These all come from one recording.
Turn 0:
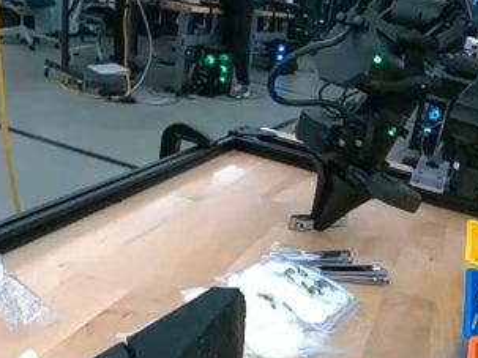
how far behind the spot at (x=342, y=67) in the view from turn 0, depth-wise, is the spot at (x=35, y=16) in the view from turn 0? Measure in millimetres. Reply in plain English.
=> 3955 mm more distance.
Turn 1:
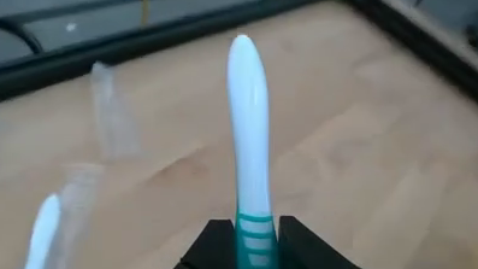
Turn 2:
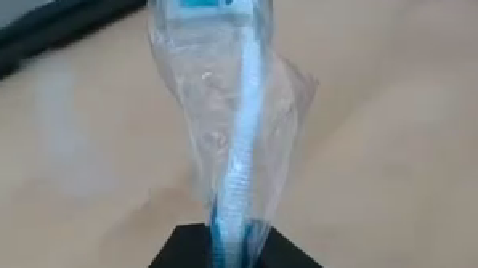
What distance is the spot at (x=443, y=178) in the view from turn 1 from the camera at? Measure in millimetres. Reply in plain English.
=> About 448 mm.
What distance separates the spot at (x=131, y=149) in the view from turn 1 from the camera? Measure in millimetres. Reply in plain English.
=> About 306 mm.
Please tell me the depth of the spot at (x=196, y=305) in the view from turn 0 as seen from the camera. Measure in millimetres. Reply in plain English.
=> About 91 mm.
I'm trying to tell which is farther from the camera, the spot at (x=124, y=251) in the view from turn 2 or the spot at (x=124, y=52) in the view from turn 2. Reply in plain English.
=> The spot at (x=124, y=52) in the view from turn 2.
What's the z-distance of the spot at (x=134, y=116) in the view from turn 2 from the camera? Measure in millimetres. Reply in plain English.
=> It's roughly 314 mm from the lens.
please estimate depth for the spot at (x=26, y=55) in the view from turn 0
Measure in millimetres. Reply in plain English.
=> The camera is 4564 mm from the spot at (x=26, y=55) in the view from turn 0.
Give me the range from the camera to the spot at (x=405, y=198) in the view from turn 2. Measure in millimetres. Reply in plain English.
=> 358 mm, roughly.
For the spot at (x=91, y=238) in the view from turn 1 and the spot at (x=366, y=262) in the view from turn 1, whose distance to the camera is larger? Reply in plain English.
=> My answer is the spot at (x=366, y=262) in the view from turn 1.
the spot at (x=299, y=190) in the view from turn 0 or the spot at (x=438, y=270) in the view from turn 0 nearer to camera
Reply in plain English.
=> The closer one is the spot at (x=438, y=270) in the view from turn 0.
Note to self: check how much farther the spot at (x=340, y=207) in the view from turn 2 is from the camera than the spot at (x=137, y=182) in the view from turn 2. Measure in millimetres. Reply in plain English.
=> 44 mm behind.
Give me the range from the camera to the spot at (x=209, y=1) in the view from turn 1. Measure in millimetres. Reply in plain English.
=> It's about 2684 mm away.
